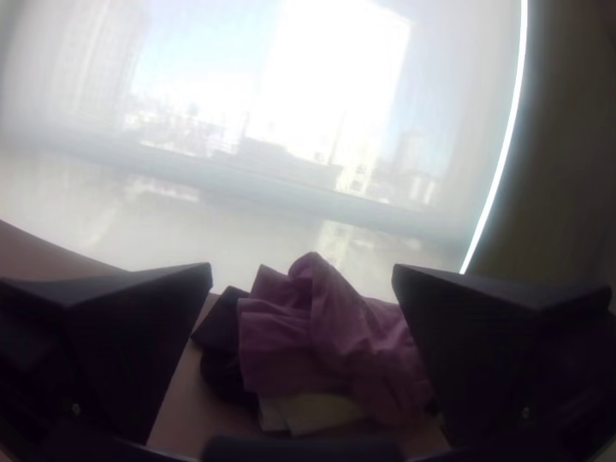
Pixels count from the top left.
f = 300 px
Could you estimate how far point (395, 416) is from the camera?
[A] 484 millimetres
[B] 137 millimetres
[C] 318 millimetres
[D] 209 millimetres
[C] 318 millimetres
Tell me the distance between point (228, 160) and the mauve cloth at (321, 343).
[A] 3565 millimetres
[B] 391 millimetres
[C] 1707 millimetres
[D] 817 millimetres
[B] 391 millimetres
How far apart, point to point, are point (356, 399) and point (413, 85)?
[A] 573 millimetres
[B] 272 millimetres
[A] 573 millimetres
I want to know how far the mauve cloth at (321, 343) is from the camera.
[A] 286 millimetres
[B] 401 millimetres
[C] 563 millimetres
[A] 286 millimetres
